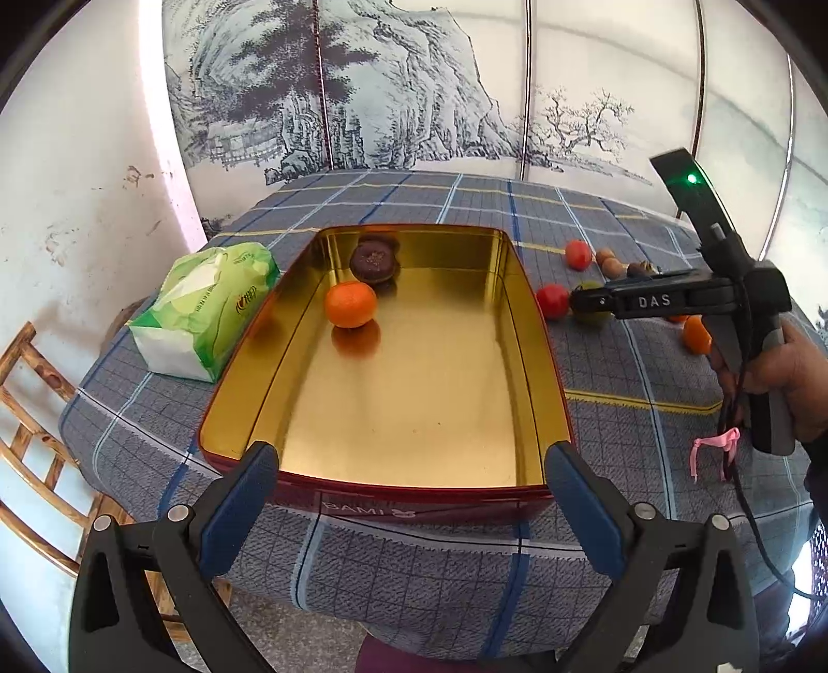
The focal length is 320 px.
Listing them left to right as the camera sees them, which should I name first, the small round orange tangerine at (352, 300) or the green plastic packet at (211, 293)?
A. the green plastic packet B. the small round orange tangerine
A.
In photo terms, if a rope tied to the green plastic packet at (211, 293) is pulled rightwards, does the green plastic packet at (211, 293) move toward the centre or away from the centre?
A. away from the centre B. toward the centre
B.
